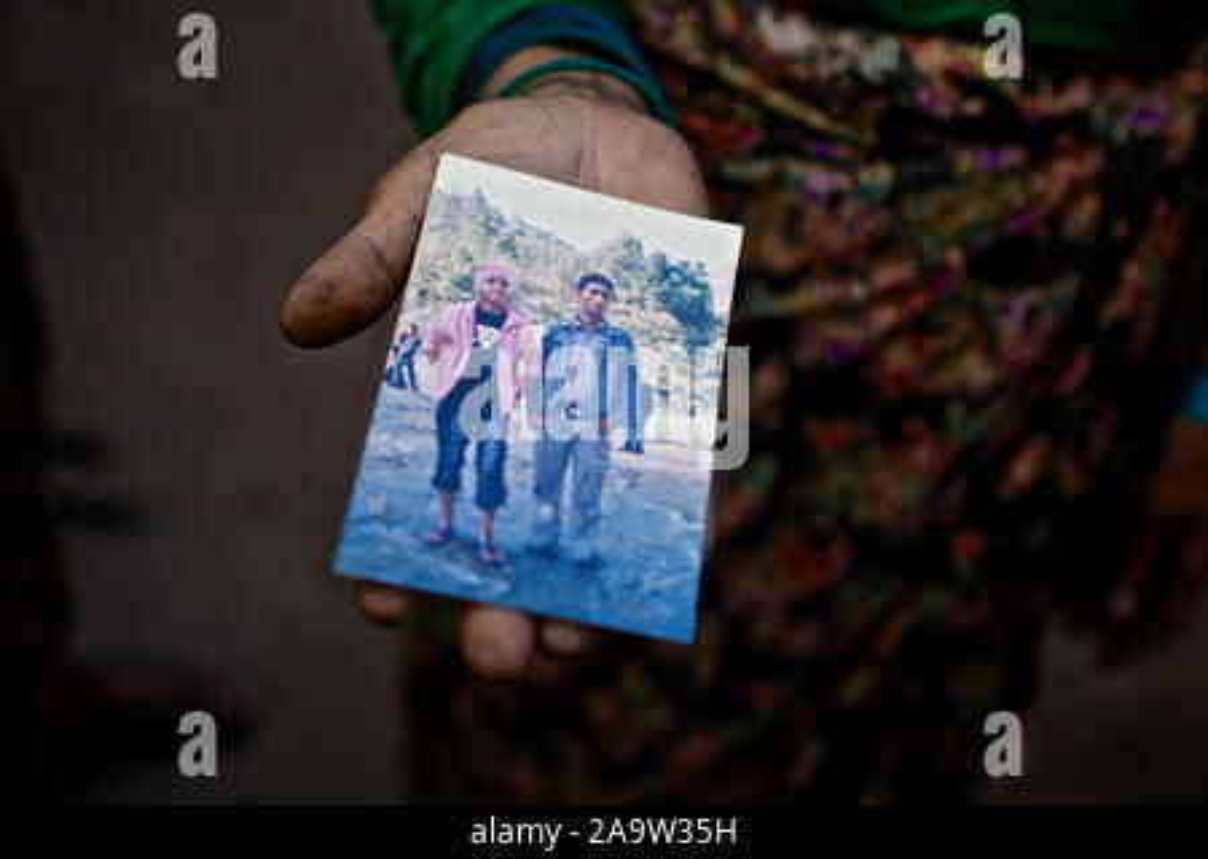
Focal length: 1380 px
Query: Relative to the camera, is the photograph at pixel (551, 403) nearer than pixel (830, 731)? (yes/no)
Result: Yes
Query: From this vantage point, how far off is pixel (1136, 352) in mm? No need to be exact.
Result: 488
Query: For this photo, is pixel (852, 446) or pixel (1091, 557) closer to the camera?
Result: pixel (852, 446)
